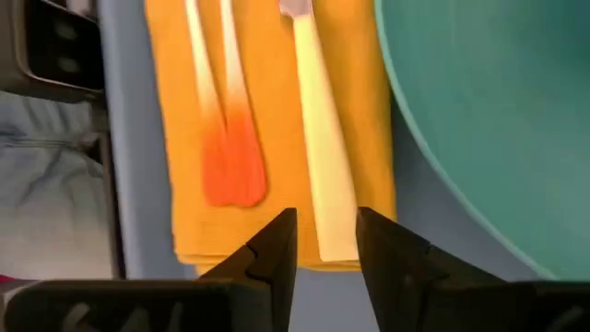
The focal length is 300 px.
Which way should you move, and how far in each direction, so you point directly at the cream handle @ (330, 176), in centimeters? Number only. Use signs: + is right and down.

(0.4, -0.6)

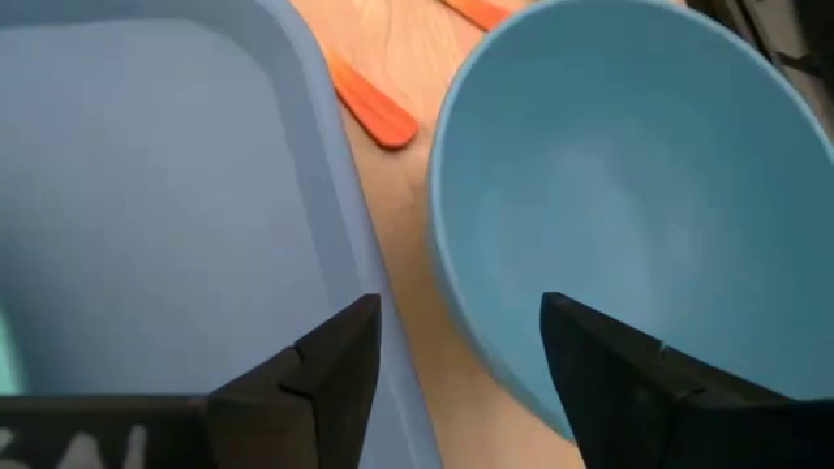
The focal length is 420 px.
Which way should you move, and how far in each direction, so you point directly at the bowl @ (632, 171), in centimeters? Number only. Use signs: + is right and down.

(8.4, -1.7)

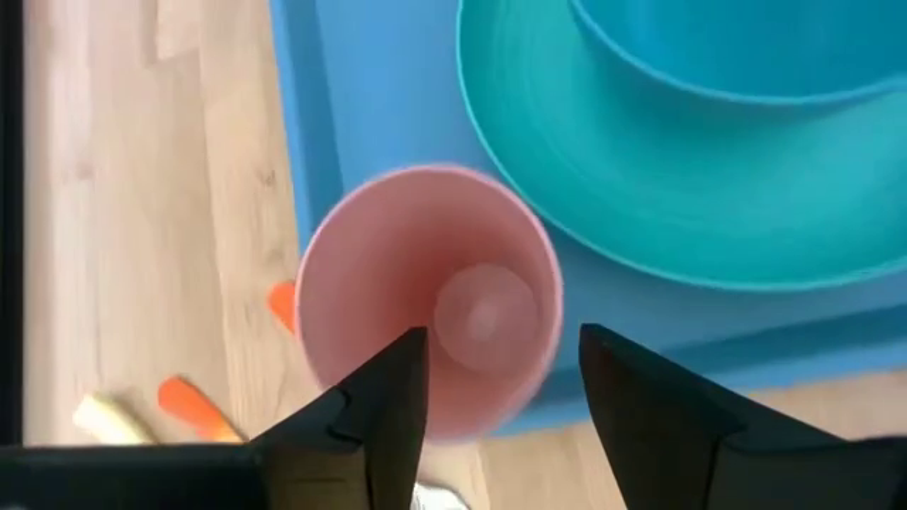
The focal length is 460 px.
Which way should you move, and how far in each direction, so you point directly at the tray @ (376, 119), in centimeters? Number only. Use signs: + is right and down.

(-5.8, -4.1)

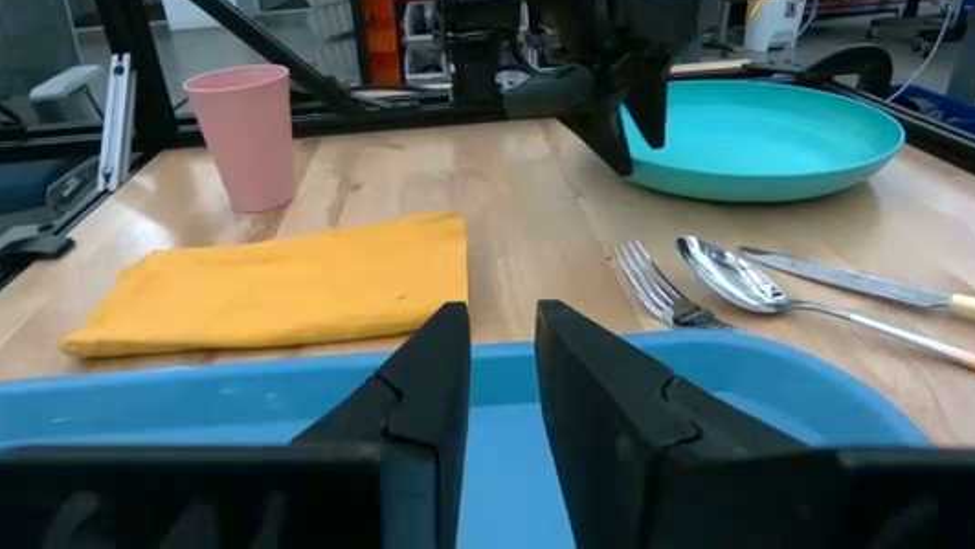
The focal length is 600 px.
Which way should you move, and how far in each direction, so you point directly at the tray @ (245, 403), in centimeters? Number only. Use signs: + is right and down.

(-10.4, 12.4)

